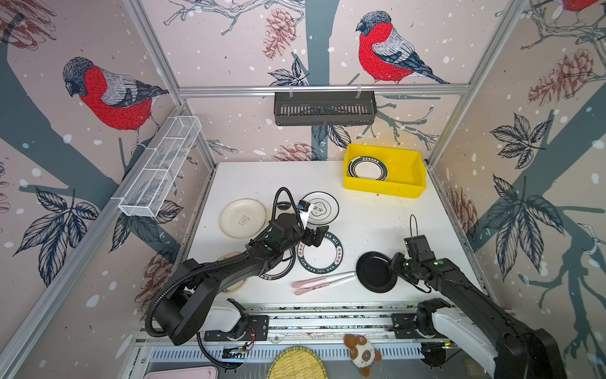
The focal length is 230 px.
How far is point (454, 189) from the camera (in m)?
1.08
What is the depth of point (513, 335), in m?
0.42
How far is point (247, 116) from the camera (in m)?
1.10
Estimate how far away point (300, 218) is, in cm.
72.5
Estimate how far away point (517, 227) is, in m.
0.74
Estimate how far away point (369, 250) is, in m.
0.94
